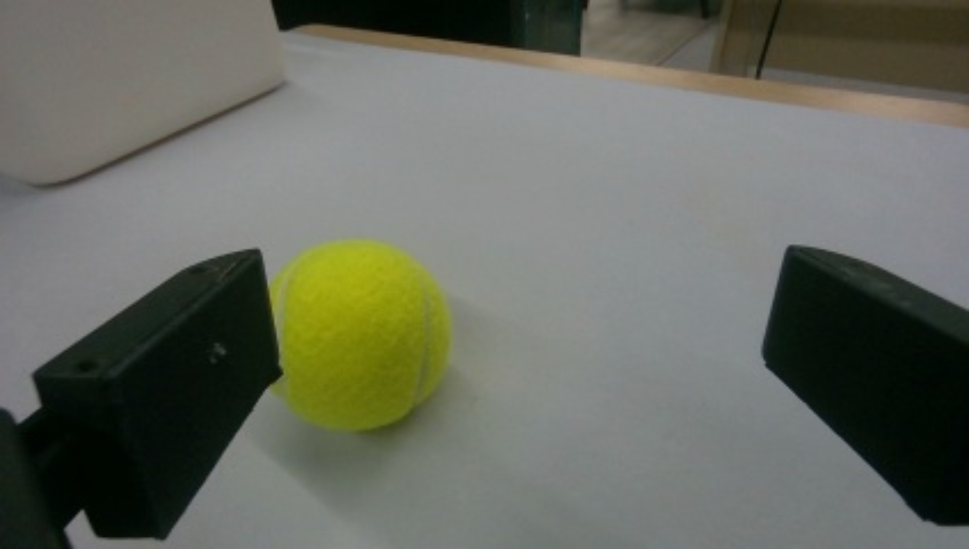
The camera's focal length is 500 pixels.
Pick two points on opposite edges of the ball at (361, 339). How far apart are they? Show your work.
Physical size: about 6.3 cm
Opposite edges: (359, 238), (363, 430)
Apparent size = sqrt((363 - 359)^2 + (430 - 238)^2) = 192 px
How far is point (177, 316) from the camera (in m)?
0.066
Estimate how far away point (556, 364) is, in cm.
20.0
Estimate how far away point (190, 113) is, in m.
0.406
